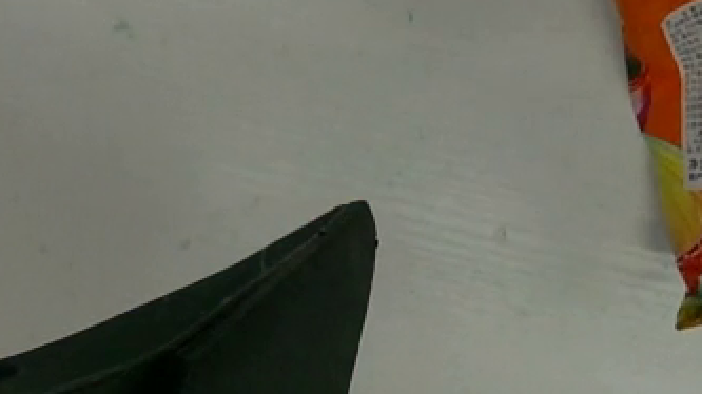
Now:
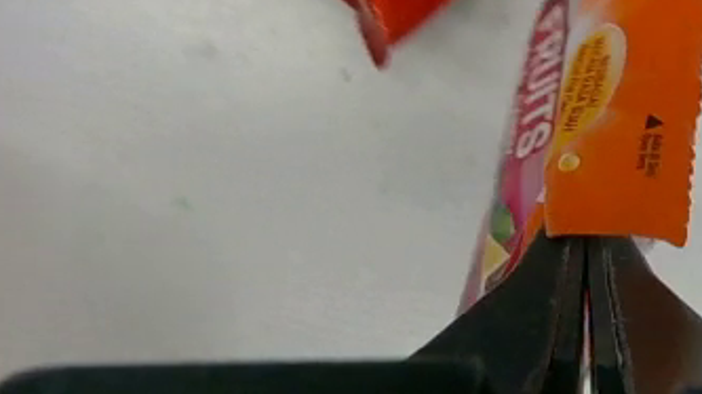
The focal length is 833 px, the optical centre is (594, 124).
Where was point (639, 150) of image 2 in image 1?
moved
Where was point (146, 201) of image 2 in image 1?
[69, 21]
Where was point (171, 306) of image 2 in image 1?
[120, 167]
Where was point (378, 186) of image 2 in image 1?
[401, 6]
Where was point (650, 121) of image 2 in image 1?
moved
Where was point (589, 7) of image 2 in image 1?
moved
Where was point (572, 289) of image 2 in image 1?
on the gripper
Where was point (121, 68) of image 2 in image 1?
out of view
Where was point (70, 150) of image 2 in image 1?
out of view
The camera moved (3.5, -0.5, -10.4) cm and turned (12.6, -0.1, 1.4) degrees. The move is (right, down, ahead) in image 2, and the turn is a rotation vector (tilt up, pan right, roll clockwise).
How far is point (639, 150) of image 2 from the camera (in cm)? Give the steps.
Match in image 1: it moved, so can't triangulate
Depth by eye ~ 11.9 cm
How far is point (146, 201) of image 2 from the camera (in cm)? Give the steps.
Match in image 1: (69, 21)
Lens distortion: too large to triangulate
Depth by eye ~ 34.4 cm
